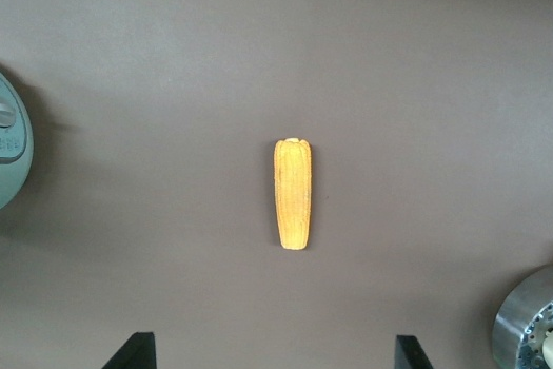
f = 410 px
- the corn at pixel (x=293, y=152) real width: 49 mm
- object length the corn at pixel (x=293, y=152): 156 mm
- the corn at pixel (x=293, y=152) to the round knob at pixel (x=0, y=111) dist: 365 mm
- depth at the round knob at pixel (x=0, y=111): 495 mm
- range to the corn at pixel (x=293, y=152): 548 mm
